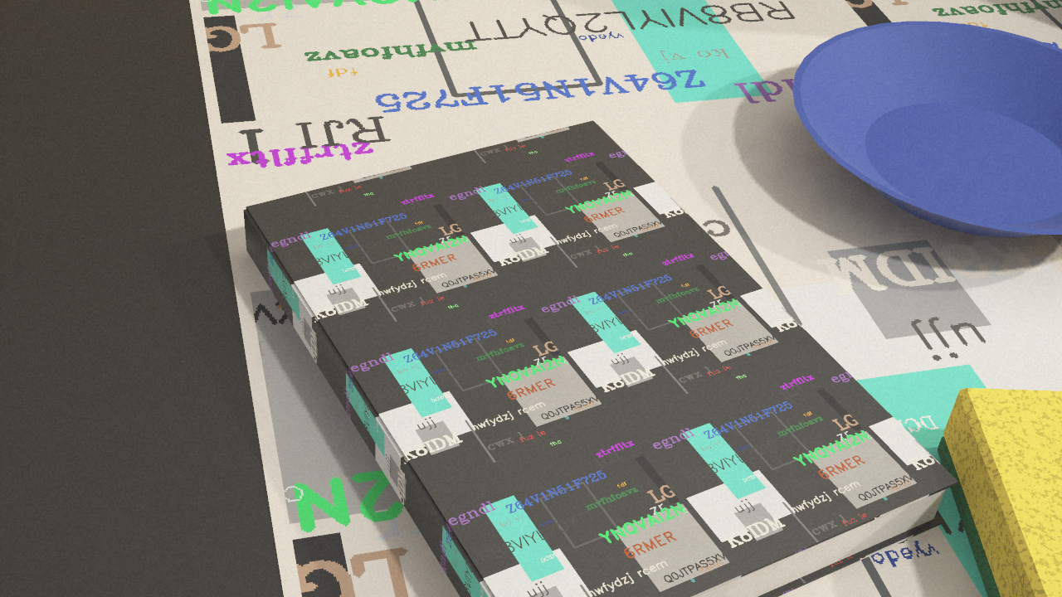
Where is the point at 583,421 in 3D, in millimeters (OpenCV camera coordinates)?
(15, 36, 396)

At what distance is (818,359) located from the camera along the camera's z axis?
1.391ft

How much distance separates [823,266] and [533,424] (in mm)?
149

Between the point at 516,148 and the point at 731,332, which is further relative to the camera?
the point at 516,148

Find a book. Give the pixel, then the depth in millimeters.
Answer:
[585,381], 409 millimeters

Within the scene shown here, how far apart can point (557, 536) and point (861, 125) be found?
0.867 ft

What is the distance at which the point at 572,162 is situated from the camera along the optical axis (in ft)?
1.628

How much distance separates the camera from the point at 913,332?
18.34 inches

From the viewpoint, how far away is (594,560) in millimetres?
358

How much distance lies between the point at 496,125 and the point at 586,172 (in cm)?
6.6

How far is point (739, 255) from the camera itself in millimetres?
491

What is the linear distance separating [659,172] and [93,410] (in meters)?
0.230

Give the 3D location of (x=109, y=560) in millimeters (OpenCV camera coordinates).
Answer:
(-113, 70, 370)

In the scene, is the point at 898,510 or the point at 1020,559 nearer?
the point at 1020,559

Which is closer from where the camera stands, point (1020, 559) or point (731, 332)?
point (1020, 559)

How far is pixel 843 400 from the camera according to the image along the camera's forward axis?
16.18 inches

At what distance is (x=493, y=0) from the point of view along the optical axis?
2.044 feet

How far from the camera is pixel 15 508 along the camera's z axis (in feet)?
1.249
